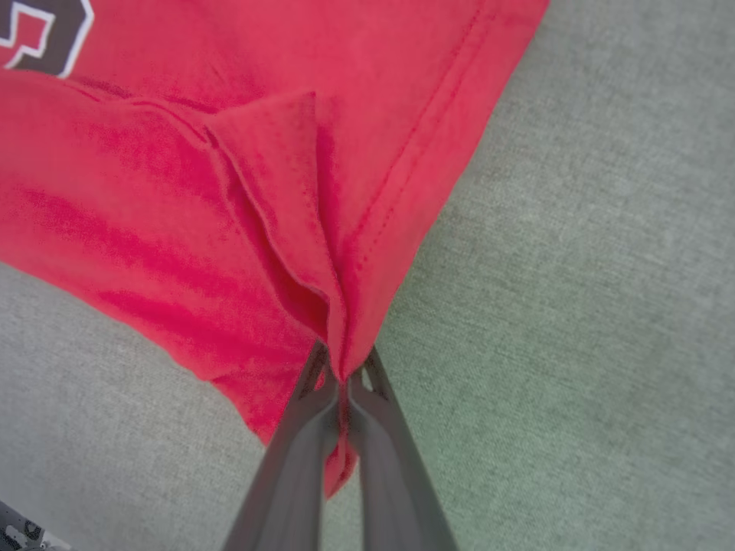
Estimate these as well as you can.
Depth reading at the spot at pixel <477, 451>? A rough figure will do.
12 centimeters.

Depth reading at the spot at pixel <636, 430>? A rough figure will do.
11 centimeters.

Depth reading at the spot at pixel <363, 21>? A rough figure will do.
11 centimeters.

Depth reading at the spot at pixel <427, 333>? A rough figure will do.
12 centimeters.

